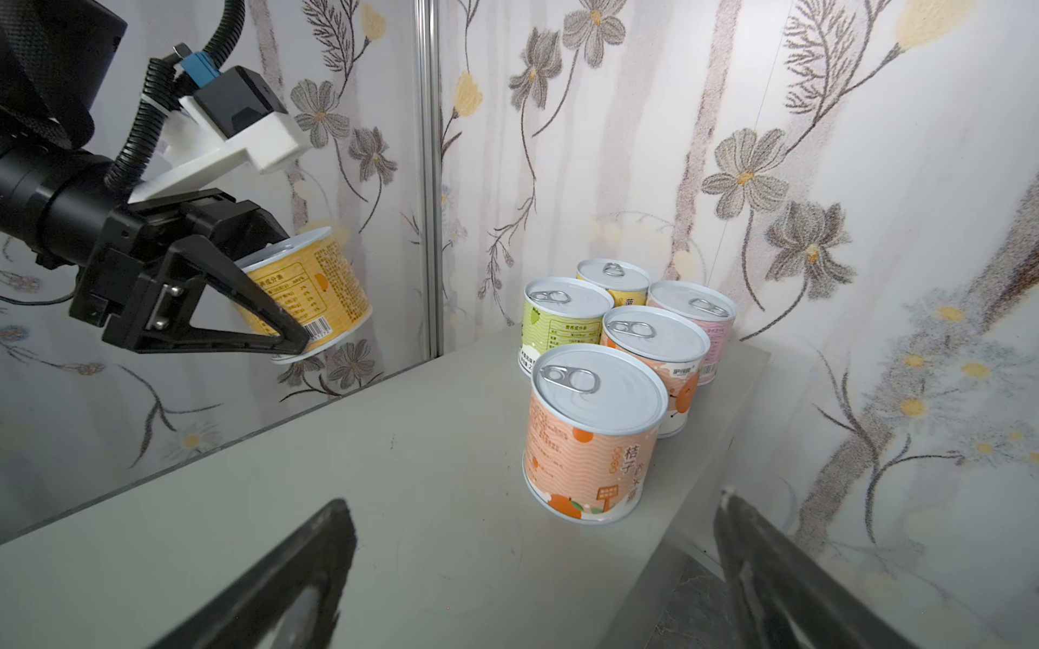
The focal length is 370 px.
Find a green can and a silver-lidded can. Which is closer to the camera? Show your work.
Green can: pixel (568, 305), depth ≈ 29.3 cm
Silver-lidded can: pixel (597, 395), depth ≈ 19.9 cm
Compare the depths: 19.9 < 29.3
Closer to the camera: silver-lidded can
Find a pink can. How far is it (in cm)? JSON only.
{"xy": [690, 300], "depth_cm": 32.4}
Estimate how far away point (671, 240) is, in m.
0.520
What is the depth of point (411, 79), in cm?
72.0
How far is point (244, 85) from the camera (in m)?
0.199
